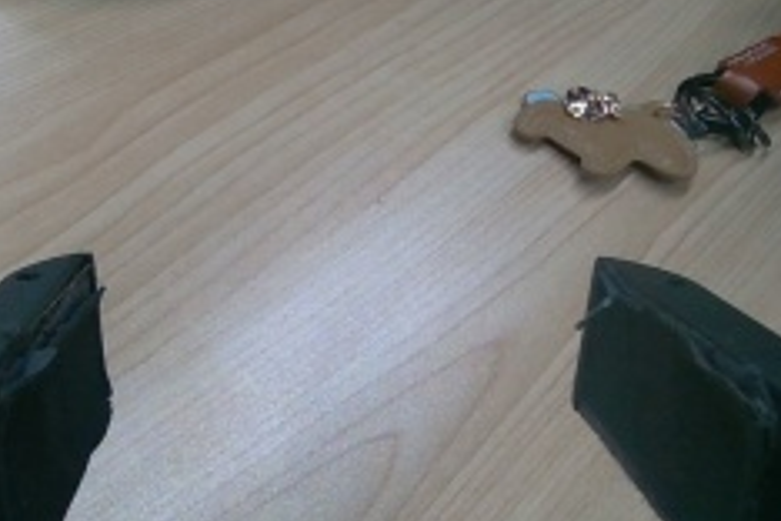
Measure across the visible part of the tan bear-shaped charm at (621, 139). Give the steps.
Actual span ≈ 5.8 cm
Endpoints: (515, 126), (694, 148)
Span in pixels = √((694 - 515)² + (148 - 126)²) = 180 px
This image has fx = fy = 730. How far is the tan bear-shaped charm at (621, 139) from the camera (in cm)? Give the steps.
Distance from the camera = focal length · actual span / span in pixels = 730 · 5.8 / 180 = 23.5 cm
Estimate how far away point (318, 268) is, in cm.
19.5
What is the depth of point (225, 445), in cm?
16.7
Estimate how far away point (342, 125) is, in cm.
22.5
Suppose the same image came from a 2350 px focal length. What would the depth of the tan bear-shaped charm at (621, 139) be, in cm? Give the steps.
Distance from the camera = focal length · actual span / span in pixels = 2350 · 5.8 / 180 = 75.7 cm
